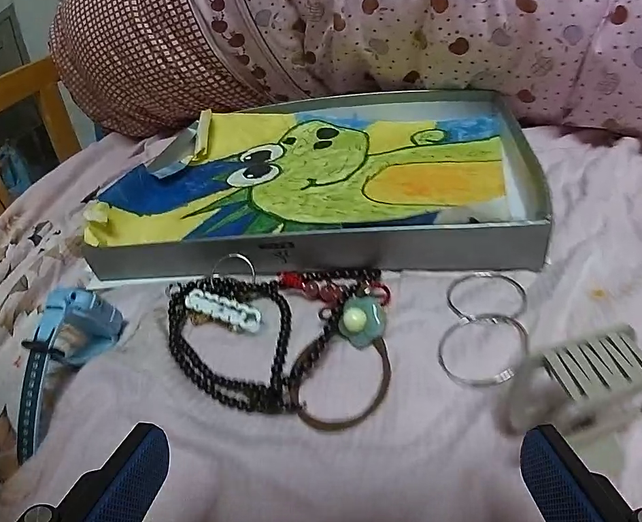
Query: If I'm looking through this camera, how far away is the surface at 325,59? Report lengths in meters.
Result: 0.44 meters
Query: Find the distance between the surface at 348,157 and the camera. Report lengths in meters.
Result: 0.38 meters
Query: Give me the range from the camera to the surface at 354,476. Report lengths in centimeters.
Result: 15 centimeters
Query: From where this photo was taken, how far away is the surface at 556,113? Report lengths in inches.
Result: 14 inches
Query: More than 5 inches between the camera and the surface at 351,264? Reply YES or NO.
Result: YES
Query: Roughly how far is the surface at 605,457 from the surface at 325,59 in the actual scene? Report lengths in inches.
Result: 18 inches
